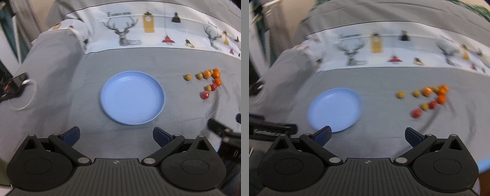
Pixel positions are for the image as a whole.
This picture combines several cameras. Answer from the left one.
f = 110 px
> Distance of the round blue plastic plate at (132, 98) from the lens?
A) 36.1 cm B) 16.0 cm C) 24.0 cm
A) 36.1 cm
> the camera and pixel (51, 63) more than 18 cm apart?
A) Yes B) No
A) Yes
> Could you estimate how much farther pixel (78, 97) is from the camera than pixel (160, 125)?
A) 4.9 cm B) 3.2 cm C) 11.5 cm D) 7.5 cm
D) 7.5 cm
